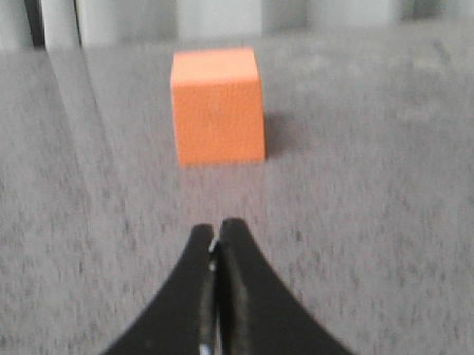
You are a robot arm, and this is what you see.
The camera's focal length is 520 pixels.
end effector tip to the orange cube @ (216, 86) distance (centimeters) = 22.4
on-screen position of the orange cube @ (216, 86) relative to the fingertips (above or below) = above
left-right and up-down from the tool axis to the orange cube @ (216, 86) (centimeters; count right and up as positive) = [-0.5, -2.7]
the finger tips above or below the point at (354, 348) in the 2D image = above
